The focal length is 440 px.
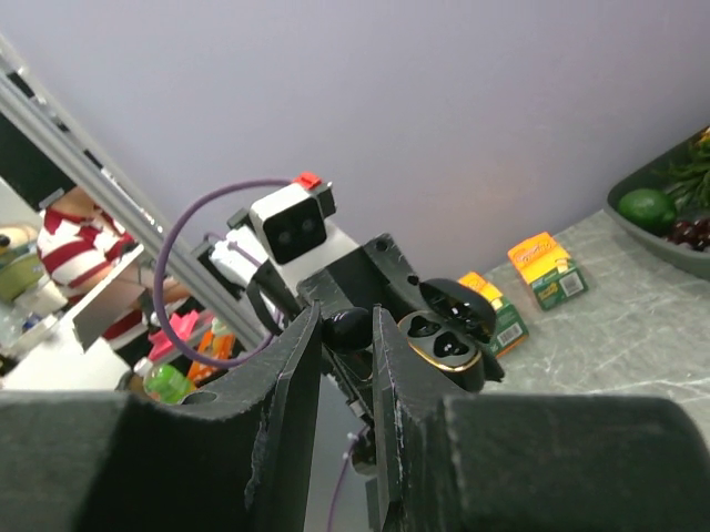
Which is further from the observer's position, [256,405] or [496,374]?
[496,374]

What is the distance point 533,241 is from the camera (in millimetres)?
711

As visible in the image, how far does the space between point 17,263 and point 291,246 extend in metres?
2.65

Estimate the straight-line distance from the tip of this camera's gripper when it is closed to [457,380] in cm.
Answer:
8.1

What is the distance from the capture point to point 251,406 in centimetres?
6.8

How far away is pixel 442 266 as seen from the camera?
2.729ft

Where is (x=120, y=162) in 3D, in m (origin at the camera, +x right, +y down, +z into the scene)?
(-0.412, -0.172, 0.734)

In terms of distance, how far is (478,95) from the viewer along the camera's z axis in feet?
2.26

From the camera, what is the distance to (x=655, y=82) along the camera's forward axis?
0.69m

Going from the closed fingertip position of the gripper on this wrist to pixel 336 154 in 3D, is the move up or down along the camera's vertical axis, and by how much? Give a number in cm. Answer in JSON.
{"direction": "up", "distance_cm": 20.1}

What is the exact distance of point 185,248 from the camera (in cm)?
80.1

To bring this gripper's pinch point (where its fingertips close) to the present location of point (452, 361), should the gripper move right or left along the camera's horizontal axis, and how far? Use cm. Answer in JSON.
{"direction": "right", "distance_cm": 4.7}

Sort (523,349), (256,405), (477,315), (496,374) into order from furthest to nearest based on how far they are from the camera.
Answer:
(523,349), (496,374), (477,315), (256,405)

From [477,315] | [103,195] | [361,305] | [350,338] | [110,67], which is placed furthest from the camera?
[103,195]

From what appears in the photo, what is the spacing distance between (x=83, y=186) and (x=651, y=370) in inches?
33.42

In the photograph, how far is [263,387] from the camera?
8.1 centimetres

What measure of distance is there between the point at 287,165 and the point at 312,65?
16.3cm

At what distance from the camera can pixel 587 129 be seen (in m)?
0.72

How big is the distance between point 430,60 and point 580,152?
0.992 ft

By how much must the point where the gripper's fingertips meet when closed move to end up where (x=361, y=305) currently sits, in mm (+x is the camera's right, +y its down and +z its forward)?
(4, 8, 123)

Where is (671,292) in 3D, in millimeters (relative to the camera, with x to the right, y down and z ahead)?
(395, 37, 552)

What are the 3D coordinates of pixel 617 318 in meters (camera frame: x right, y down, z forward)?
(0.335, 0.073, 0.570)

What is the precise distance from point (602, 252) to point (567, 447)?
29.04 inches

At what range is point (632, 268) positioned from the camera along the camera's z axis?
24.22 inches

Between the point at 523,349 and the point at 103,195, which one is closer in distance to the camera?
the point at 523,349

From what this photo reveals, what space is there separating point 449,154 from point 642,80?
1.058 ft

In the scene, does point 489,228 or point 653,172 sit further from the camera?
point 489,228
